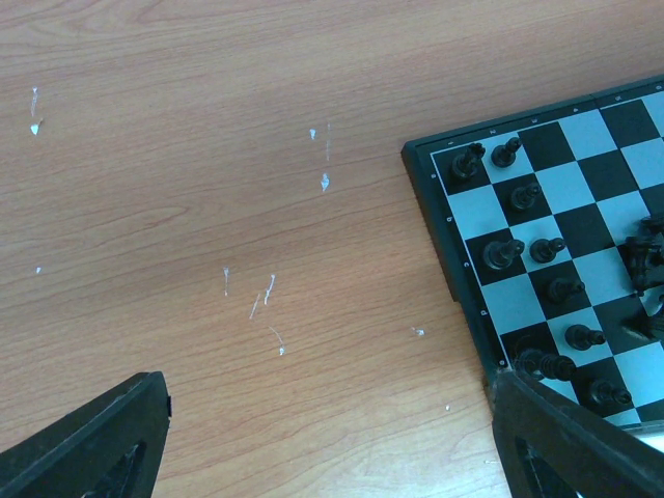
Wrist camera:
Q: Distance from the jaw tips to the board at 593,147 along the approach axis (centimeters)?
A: 21.2 cm.
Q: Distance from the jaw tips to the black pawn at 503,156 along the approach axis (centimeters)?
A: 20.0 cm.
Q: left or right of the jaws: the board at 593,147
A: Right.
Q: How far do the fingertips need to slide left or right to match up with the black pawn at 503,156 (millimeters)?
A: Right 115 mm.
